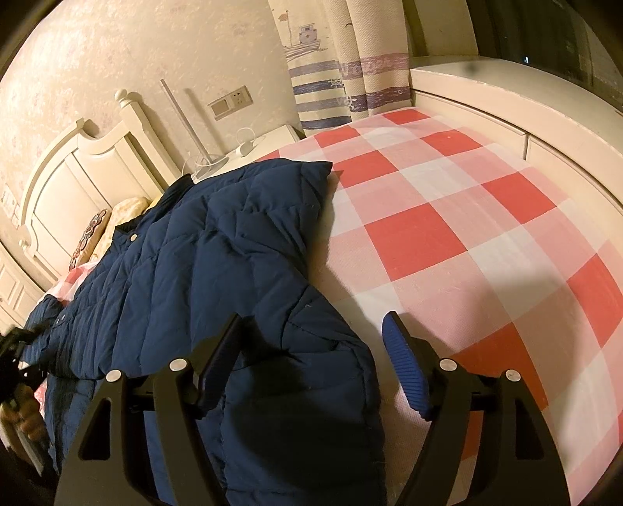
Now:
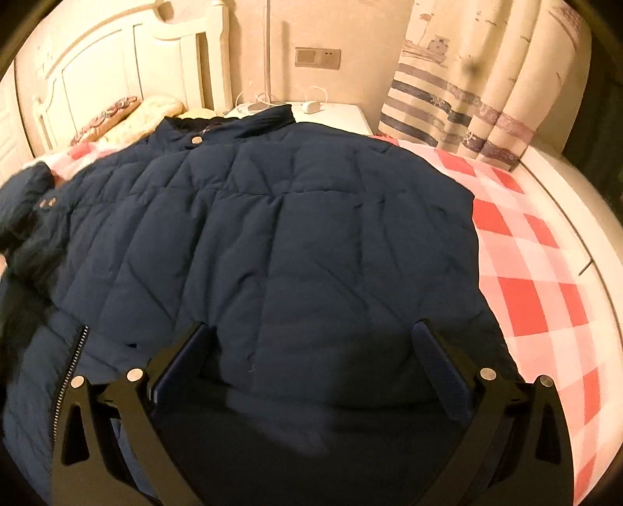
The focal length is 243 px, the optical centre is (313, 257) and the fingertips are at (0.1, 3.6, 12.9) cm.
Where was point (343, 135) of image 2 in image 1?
[216, 180]
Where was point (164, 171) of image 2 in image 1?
[114, 271]
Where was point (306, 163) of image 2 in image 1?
[171, 226]
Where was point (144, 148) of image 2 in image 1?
[108, 258]
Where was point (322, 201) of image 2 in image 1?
[171, 248]
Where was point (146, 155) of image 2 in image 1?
[109, 263]
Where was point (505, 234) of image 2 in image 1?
[386, 174]
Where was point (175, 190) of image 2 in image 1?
[117, 282]
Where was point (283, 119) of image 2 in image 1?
[179, 191]
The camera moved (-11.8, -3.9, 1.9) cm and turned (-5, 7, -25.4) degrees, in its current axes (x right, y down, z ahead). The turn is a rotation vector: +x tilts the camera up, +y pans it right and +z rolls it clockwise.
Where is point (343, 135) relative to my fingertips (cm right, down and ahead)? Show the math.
Same point in image 1: (216, 180)
Lens distortion: too large to triangulate
Estimated depth: about 21.3 cm
Right of the camera: about 2.8 cm
Down from the camera: about -11.9 cm
From the fingertips = (right, down, depth) - fingertips = (2.8, -11.9, 21.3) - (0.1, 3.6, 12.9) = (2.7, -15.5, 8.4) cm
If I closed now, would that point be between the fingertips? no
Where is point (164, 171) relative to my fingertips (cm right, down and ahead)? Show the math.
Same point in image 1: (114, 271)
Lens distortion: too large to triangulate
Estimated depth: about 16.0 cm
Right of the camera: about -12.1 cm
Down from the camera: about -7.0 cm
From the fingertips = (right, down, depth) - fingertips = (-12.1, -7.0, 16.0) - (0.1, 3.6, 12.9) = (-12.2, -10.6, 3.1) cm
If I closed now, would that point be between the fingertips? no
